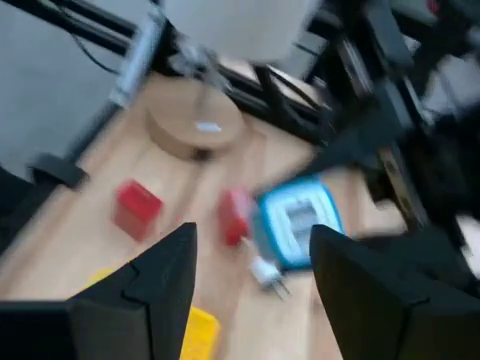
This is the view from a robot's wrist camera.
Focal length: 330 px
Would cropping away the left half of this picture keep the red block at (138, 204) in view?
No.
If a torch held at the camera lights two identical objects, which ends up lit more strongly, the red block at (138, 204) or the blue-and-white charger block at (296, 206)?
The blue-and-white charger block.
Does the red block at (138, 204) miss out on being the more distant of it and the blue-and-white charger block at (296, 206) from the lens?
No.
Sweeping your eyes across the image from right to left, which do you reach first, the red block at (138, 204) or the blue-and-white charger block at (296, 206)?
The blue-and-white charger block.
